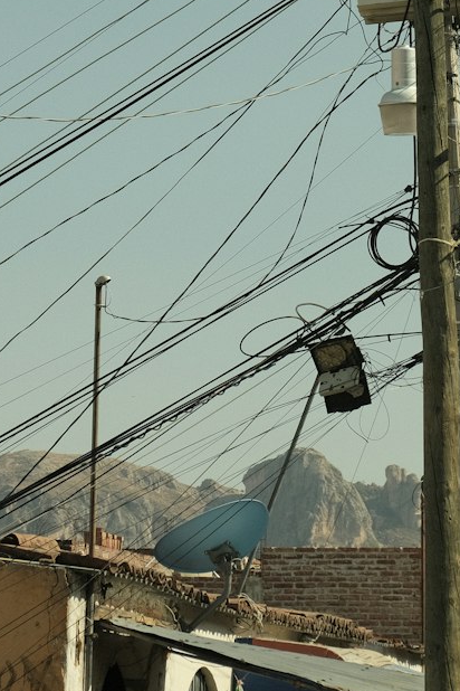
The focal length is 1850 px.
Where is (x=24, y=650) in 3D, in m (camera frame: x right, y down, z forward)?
(-1.87, 2.76, 16.59)

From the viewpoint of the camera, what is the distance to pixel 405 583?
107 ft

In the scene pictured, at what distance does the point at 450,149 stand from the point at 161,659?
299 inches

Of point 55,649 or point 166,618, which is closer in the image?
point 55,649

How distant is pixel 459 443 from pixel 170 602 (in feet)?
28.9

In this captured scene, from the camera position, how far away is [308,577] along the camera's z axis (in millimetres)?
33225

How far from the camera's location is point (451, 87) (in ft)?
40.5

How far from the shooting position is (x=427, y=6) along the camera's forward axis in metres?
12.2

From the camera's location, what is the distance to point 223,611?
21.3 metres

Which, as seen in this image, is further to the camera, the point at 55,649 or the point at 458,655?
the point at 55,649

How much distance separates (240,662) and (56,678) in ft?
6.30

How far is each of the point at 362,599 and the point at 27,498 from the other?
1801 cm

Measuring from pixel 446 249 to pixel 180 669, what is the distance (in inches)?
322

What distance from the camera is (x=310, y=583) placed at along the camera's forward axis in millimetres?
33219

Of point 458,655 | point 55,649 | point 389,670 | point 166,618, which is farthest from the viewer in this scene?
point 389,670

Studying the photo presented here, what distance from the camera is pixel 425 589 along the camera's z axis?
37.6 feet

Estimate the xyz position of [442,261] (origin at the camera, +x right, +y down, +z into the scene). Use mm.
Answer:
(1334, -524, 11739)

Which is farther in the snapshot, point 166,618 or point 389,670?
point 389,670

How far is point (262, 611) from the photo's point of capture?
895 inches

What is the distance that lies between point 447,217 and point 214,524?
1278 cm

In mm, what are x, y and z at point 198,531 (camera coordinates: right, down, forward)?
(-419, 2455, 24338)

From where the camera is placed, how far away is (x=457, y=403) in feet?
37.8

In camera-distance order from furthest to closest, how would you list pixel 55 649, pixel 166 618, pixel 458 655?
pixel 166 618
pixel 55 649
pixel 458 655
